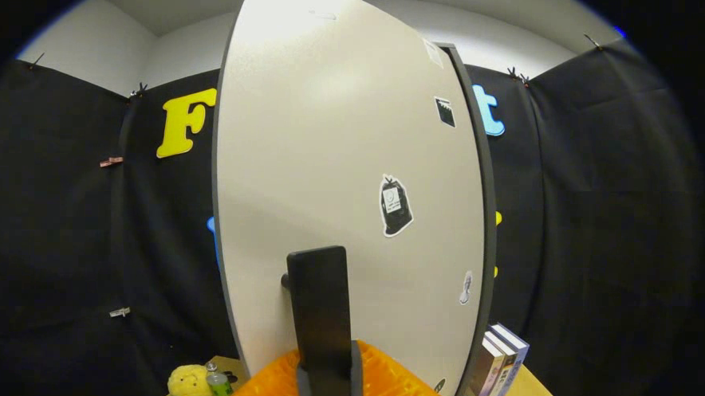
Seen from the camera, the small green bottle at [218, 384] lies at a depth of 43 centimeters.
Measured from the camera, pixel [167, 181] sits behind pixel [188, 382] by 33 centimeters.
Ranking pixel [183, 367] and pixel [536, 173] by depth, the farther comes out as pixel [536, 173].
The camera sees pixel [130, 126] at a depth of 77 centimeters.
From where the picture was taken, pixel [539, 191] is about 79 centimeters away.
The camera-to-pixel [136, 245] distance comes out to 70 centimeters.
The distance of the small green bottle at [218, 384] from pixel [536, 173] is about 127 centimeters.
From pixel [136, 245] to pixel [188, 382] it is 59 centimeters.
